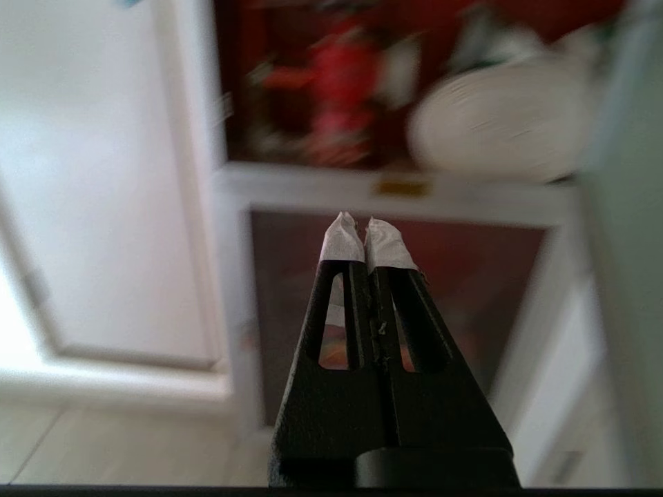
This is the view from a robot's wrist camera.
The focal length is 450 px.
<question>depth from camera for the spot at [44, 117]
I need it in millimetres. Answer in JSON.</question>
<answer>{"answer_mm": 979}</answer>
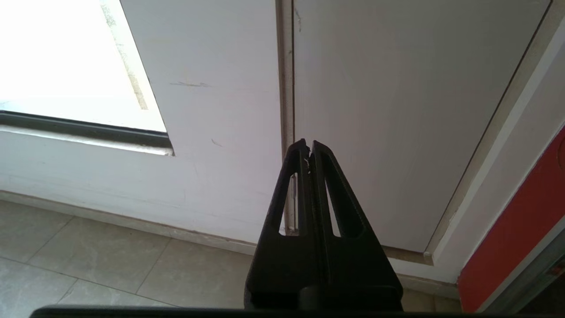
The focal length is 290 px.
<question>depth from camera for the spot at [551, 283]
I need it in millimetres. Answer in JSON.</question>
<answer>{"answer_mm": 695}</answer>
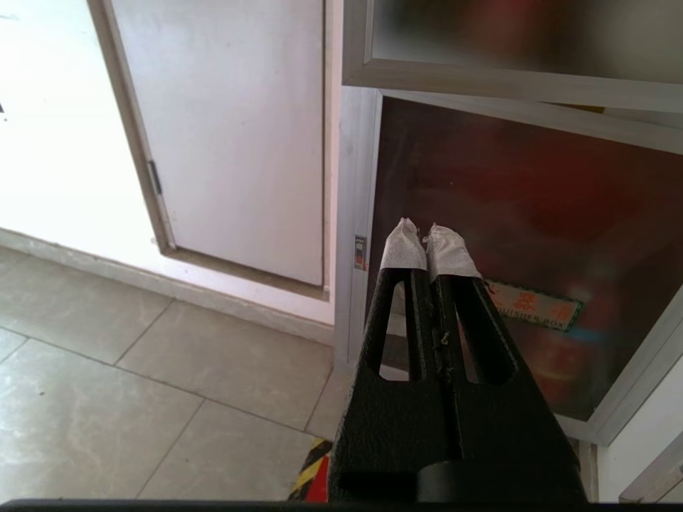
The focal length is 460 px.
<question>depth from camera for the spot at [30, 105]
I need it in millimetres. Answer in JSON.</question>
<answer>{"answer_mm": 1298}</answer>
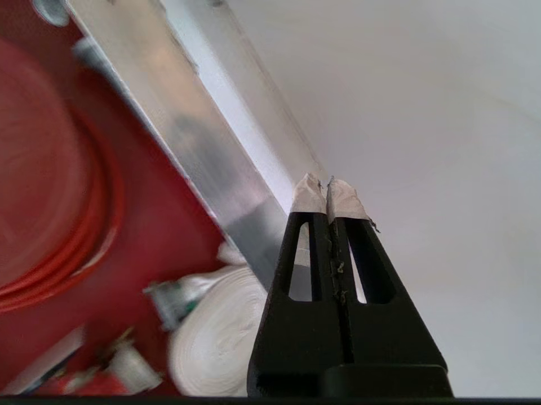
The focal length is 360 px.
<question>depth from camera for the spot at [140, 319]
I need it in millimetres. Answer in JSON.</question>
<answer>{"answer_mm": 709}</answer>
